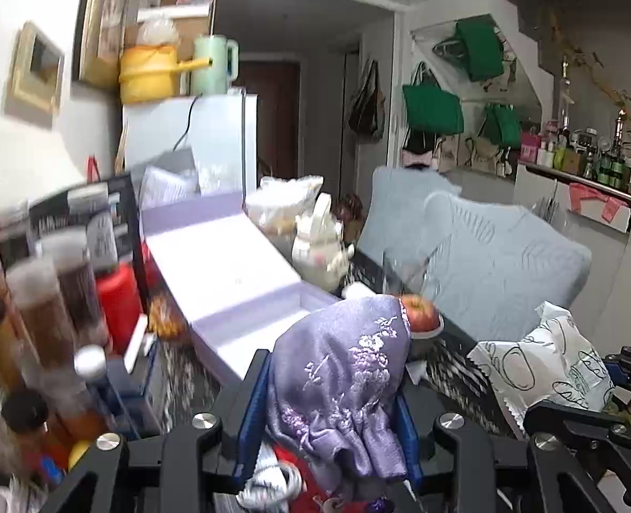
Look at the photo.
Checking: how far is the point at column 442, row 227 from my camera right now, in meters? 0.750 m
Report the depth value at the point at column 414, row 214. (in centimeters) 105.0 cm
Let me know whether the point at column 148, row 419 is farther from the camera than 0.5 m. No
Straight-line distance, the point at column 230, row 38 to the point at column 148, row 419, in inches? 141.7 in
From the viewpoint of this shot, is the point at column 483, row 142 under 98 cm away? No
